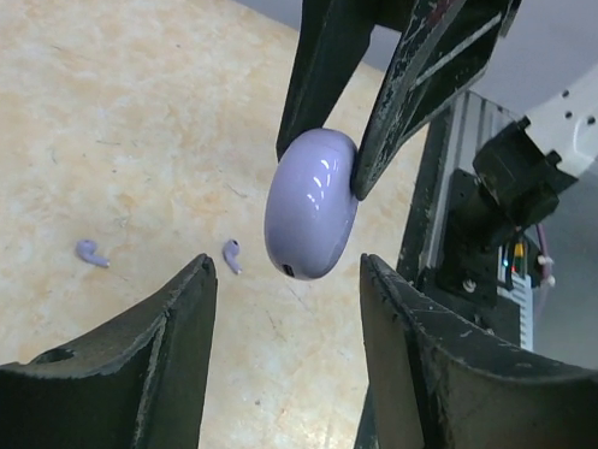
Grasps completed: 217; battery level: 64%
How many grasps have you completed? 217 grasps
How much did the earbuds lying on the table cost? I can't tell their price from here.
Looking at this photo, what's the depth of the table at 40,61 (metres)? 0.519 meters.
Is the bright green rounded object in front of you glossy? The rounded object is glossy, but it's light purple rather than green.
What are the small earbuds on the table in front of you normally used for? They are normally worn in the ears to listen to audio.
